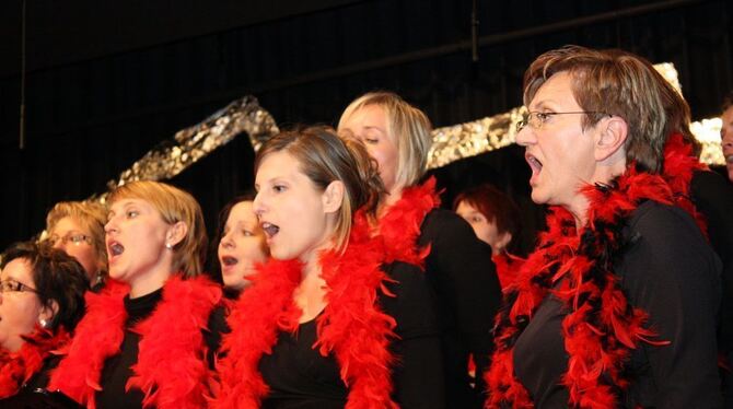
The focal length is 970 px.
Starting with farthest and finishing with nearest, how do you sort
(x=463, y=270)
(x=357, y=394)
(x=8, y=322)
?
1. (x=8, y=322)
2. (x=463, y=270)
3. (x=357, y=394)

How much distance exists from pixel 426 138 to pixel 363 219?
1.94 feet

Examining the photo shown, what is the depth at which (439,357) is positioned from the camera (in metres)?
2.04

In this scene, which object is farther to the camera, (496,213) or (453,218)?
(496,213)

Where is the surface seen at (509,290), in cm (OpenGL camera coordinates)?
(30, -18, -202)

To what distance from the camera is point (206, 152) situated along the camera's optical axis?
4.71m

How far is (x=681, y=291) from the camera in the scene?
156 cm

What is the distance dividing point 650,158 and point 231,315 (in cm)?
112

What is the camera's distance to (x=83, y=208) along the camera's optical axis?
364 centimetres

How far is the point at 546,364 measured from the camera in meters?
1.73

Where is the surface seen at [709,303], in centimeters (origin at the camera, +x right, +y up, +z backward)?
(56, -16, -159)

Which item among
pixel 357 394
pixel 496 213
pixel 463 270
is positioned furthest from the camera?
pixel 496 213

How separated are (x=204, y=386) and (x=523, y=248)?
1.71 meters

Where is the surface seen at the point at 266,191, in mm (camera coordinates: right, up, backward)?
(-234, 29, -2271)

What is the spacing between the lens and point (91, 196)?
5129 millimetres

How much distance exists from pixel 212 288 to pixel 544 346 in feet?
4.02

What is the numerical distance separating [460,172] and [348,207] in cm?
191

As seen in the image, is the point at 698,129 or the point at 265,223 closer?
the point at 265,223

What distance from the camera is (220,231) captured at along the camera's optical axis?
379 centimetres

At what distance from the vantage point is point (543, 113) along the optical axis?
73.8 inches

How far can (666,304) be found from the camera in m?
1.57

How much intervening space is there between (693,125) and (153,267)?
2.01m
